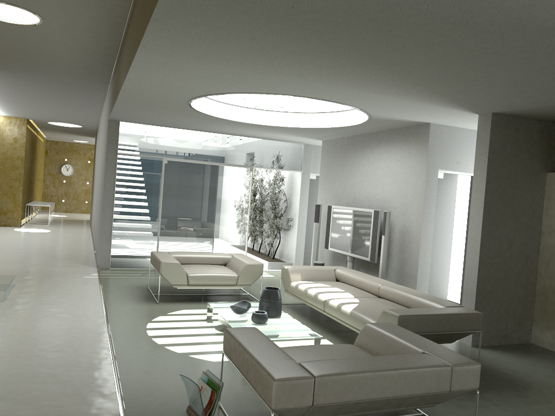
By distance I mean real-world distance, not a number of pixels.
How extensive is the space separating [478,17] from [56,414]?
3660 mm

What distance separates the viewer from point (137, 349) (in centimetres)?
459

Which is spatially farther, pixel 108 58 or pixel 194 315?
pixel 108 58

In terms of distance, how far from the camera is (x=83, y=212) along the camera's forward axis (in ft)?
74.2

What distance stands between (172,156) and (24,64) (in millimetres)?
2837

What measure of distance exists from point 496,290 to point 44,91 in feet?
29.4

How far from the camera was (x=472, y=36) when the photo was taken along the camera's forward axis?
10.2ft

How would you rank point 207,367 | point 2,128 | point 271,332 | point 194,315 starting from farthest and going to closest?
point 2,128 > point 194,315 > point 271,332 > point 207,367

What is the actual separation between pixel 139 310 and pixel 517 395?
4255 mm

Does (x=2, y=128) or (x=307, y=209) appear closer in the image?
(x=307, y=209)

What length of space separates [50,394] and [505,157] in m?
5.16

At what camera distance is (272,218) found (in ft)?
35.2

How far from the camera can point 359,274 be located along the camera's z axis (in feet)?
21.5

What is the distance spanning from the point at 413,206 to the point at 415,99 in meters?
1.95

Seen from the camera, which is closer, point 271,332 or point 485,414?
point 485,414

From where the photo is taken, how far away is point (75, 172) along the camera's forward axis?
73.4 feet

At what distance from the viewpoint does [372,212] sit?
7.18 m

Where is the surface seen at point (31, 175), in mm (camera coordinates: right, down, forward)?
(-8613, -1149, 16844)

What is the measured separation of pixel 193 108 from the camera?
21.9ft

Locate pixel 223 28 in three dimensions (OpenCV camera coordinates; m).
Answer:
(-0.38, -1.25, 3.35)

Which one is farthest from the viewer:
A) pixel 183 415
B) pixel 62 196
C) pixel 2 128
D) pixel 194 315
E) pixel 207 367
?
pixel 62 196

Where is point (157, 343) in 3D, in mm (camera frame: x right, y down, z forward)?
(-1201, 1358, 4807)

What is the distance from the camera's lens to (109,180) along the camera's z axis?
28.6 ft
